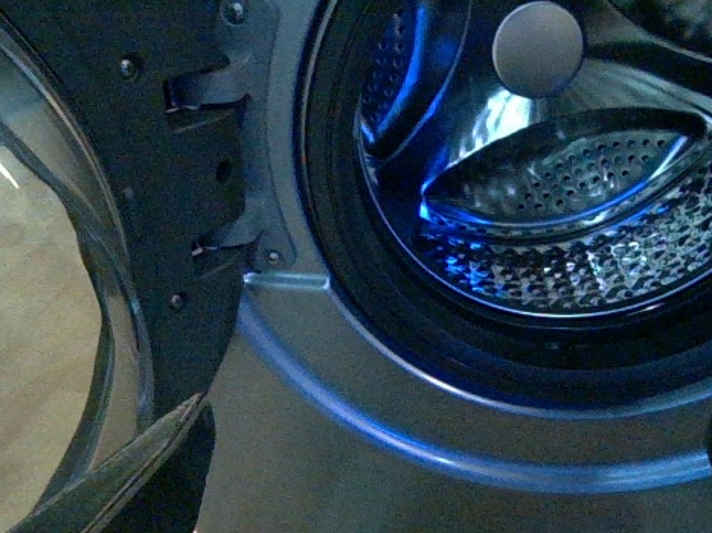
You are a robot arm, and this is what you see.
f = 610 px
<question>How far away from the viewer does the spot at pixel (134, 139) sit? Reply in plain English.</question>
<answer>By my estimate, the spot at pixel (134, 139) is 0.279 meters from the camera.</answer>
<question>What's the camera's distance to the spot at pixel (349, 198)? Reply in plain English.</question>
<answer>The spot at pixel (349, 198) has a depth from the camera of 0.391 meters.</answer>
<question>For the spot at pixel (699, 218) and the hinge at (261, 203), whose distance to the camera is larger? Reply in plain English.</question>
<answer>Between the spot at pixel (699, 218) and the hinge at (261, 203), the object deeper in the scene is the spot at pixel (699, 218).</answer>
<question>closer to camera: the spot at pixel (689, 49) or the spot at pixel (262, 108)? Reply in plain English.</question>
<answer>Between the spot at pixel (689, 49) and the spot at pixel (262, 108), the lens is nearest to the spot at pixel (262, 108).</answer>
<question>Give me the depth of the spot at pixel (577, 510). Reply in plain English.</question>
<answer>The camera is separated from the spot at pixel (577, 510) by 0.474 meters.</answer>
<question>what is distance between the spot at pixel (699, 218) and the hinge at (261, 203)
Reply in plain English.</question>
<answer>The straight-line distance between the spot at pixel (699, 218) and the hinge at (261, 203) is 0.557 meters.</answer>
